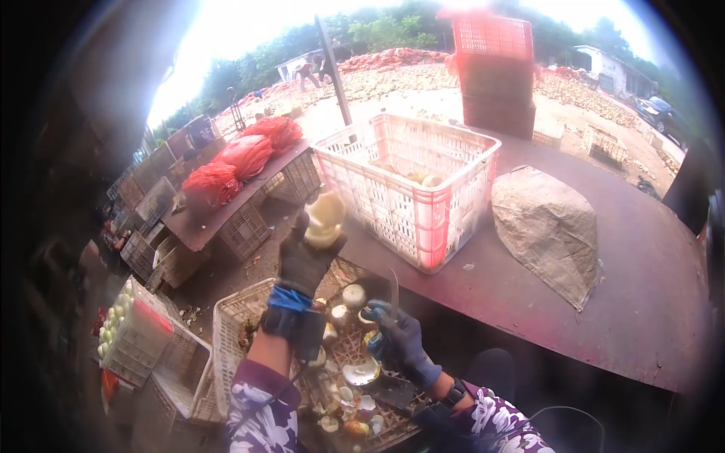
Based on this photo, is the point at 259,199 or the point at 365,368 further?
the point at 259,199

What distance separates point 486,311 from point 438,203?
0.898 feet

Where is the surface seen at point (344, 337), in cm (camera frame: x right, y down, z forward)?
(-7.4, 23.6, 59.1)

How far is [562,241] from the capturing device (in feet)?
1.482

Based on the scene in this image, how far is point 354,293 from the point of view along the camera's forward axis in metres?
0.623

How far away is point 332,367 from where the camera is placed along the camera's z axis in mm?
544

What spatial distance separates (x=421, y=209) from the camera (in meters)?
0.445

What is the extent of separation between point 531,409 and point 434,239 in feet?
1.813

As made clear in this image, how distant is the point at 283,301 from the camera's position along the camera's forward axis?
27.5 centimetres

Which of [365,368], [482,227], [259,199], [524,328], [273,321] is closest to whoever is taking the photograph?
[273,321]

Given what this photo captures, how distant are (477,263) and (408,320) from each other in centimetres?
31.5

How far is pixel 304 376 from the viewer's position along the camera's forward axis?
542 millimetres

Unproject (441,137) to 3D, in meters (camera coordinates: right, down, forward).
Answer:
(0.199, -0.322, 0.593)

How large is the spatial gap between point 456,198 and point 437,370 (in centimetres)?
34.1

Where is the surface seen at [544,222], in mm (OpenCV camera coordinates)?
(461, -72, 493)

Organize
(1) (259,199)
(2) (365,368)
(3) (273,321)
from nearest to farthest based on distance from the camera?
1. (3) (273,321)
2. (2) (365,368)
3. (1) (259,199)

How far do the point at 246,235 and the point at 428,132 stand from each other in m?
1.045

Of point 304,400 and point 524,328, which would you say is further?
point 304,400

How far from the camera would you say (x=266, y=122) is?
3.885ft

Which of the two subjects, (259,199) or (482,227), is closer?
(482,227)

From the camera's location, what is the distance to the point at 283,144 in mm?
1221

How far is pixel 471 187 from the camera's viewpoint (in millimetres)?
493

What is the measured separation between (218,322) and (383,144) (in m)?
0.924
